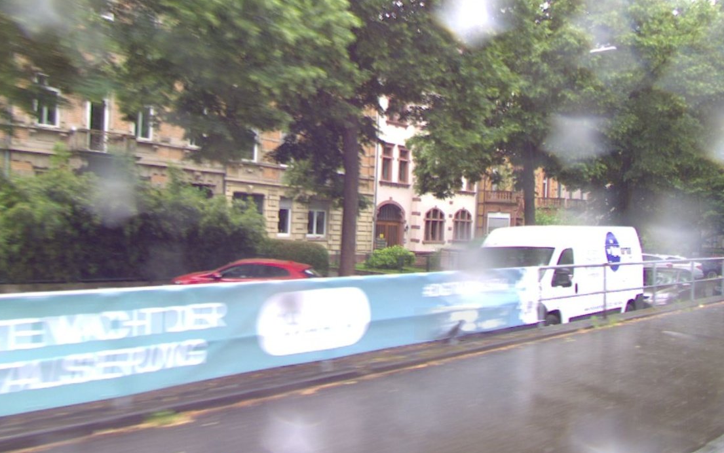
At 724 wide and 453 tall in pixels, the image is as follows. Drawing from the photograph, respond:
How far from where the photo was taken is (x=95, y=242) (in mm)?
18800

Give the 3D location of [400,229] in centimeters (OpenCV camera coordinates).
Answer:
(236, 20, 4246)

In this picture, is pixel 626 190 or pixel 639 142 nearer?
pixel 639 142

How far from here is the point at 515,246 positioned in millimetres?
15380

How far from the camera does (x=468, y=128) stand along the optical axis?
16.5m

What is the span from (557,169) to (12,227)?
18.4 meters

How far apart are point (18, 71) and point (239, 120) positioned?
468 cm

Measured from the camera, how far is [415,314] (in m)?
6.73

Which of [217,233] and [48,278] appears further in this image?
[217,233]

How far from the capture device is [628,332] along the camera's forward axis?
9459mm

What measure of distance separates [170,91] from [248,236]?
270 inches

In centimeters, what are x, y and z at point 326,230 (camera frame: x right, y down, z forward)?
(-211, 20, 3725)

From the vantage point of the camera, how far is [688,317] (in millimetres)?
11843

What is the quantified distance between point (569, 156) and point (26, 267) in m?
18.4

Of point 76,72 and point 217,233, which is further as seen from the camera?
point 217,233

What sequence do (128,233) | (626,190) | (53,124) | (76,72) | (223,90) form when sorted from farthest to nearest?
(626,190), (53,124), (128,233), (223,90), (76,72)

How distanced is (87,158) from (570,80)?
61.8ft

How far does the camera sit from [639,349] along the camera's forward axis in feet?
26.1

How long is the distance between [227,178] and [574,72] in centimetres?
1594

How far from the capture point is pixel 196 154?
10652mm

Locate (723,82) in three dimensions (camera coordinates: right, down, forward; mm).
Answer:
(12489, -4860, 24686)

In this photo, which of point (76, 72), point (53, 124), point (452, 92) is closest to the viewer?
point (76, 72)

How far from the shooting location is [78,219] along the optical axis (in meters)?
18.3
